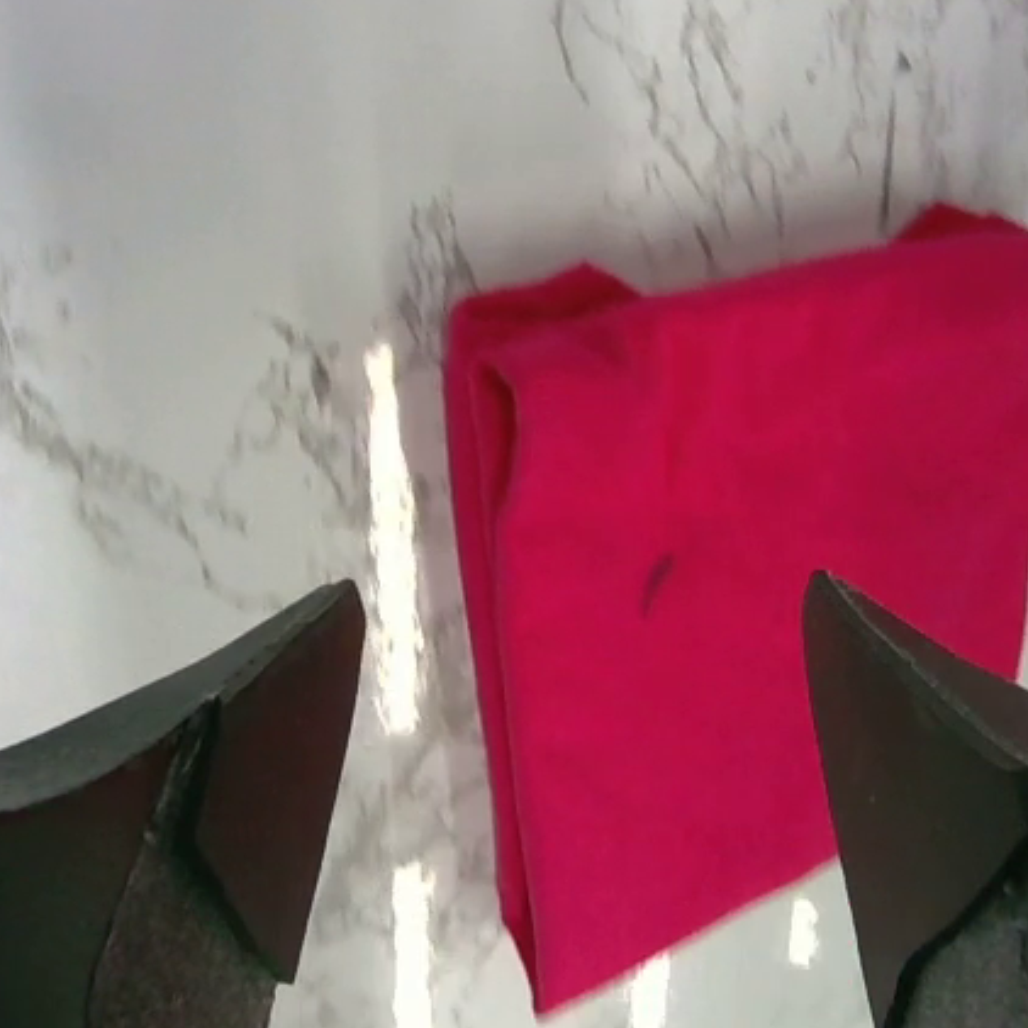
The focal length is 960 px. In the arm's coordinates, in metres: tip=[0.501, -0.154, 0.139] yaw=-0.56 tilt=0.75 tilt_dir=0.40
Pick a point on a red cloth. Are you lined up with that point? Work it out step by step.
Red cloth: at (663, 459)
Spot straight below the gripper: (367, 436)
Error right in the picture ~ 0.071 m
Error up in the picture ~ -0.008 m
Picture right, in the arm's axes = (cos(yaw), sin(yaw)) = (cos(-0.56), sin(-0.56)) = (0.847, -0.531)
Picture up, in the arm's axes = (-sin(yaw), cos(yaw)) = (0.531, 0.847)
Move = error right * picture right + error up * picture up = 0.071 * (0.847, -0.531) + (-0.008) * (0.531, 0.847) = (0.056, -0.044) m
New position = tip + move = (0.501, -0.154) + (0.056, -0.044) = (0.557, -0.198) m
Distance to move = sqrt(0.056**2 + (-0.044)**2) = 0.071 m
Lined up (within 0.02 m)? 0.071 >= 0.02, so no
